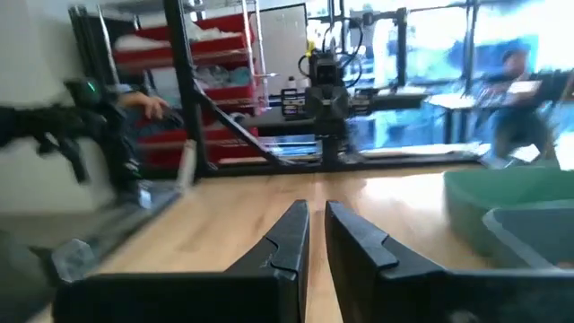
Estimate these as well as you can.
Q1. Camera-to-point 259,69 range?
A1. about 99.9 inches

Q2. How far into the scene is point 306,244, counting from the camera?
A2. about 3.0 inches

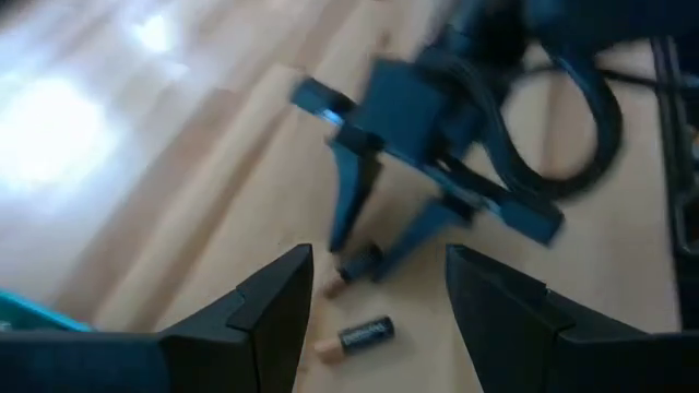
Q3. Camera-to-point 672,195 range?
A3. about 10.9 inches

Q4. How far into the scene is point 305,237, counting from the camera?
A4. about 10.4 inches

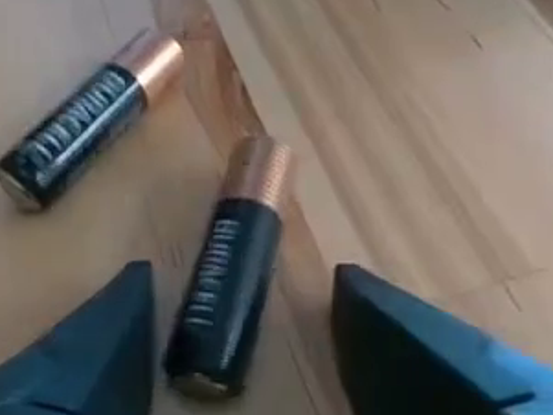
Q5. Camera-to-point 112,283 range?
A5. about 3.7 inches

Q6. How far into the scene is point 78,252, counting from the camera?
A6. about 4.1 inches

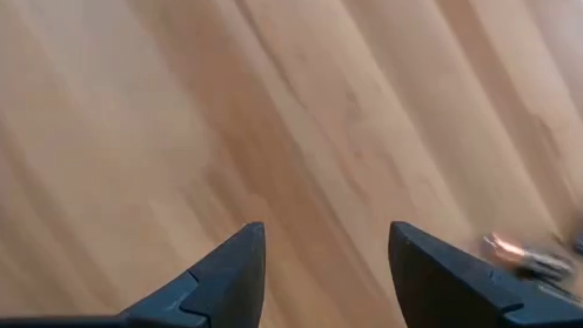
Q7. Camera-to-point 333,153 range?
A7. about 7.7 inches

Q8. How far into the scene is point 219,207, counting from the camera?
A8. about 7.4 inches

